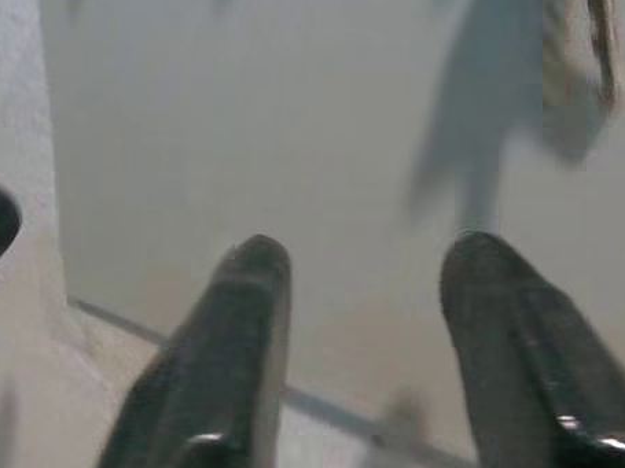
Query: please estimate depth for the keys @ x=598, y=11
A) 99 millimeters B) 53 millimeters
Result: A) 99 millimeters
Query: How do pixel x=422, y=203 and pixel x=469, y=363 compare, which is closer to the camera?
A) pixel x=469, y=363 B) pixel x=422, y=203
Result: A) pixel x=469, y=363
Query: Please report the distance between the lens and pixel x=242, y=291.
A) 21 millimeters B) 75 millimeters C) 40 millimeters
Result: B) 75 millimeters
Query: which is deeper pixel x=463, y=33 or pixel x=188, y=24
A) pixel x=188, y=24 B) pixel x=463, y=33
Result: A) pixel x=188, y=24
Query: Please tell me the depth of pixel x=392, y=203 as seen from the camera.
A) 132 millimeters B) 447 millimeters C) 72 millimeters D) 243 millimeters
Result: A) 132 millimeters
